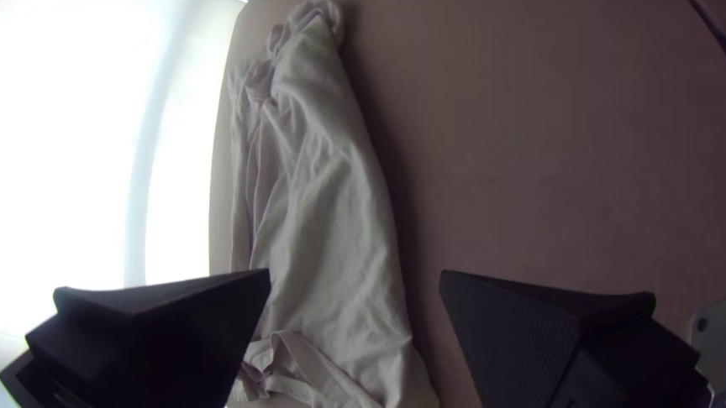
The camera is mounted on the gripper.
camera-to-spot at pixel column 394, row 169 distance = 228 mm
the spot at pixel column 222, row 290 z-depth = 72 mm
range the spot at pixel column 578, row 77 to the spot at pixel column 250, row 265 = 396 mm
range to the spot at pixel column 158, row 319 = 46 mm
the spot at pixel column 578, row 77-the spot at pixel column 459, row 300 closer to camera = the spot at pixel column 459, row 300
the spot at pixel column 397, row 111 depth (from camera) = 234 mm
